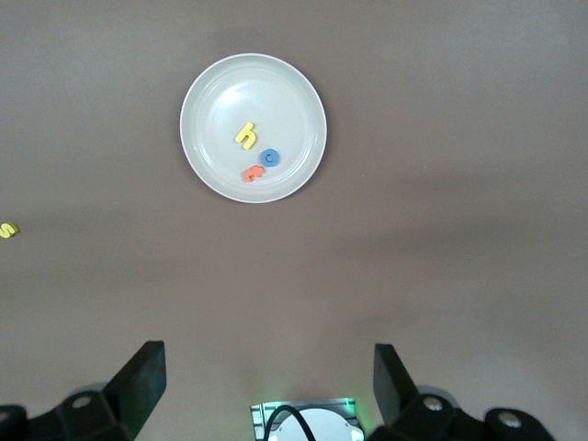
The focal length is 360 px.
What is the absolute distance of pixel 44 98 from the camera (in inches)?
19.17

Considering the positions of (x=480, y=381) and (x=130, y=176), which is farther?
(x=480, y=381)

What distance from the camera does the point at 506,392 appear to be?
66.2cm

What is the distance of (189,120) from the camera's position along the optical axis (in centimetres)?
48.1

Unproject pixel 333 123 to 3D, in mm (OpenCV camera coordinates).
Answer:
(53, -139, 503)

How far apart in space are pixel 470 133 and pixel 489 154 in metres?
0.044

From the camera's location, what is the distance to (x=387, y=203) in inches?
21.34

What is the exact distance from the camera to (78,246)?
55.9cm

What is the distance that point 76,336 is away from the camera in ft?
2.008

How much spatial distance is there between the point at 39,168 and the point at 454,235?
63.6 cm

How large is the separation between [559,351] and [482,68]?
1.697 feet

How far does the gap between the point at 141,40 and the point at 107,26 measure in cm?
4.4

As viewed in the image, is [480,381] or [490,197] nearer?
[490,197]

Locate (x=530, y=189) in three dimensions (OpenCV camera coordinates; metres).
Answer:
(0.357, -0.049, 0.538)

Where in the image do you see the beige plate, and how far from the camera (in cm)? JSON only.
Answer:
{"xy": [220, 101], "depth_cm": 48.5}

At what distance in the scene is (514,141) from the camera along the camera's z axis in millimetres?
515

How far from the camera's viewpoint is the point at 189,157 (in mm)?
490

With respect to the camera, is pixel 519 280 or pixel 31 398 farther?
pixel 31 398
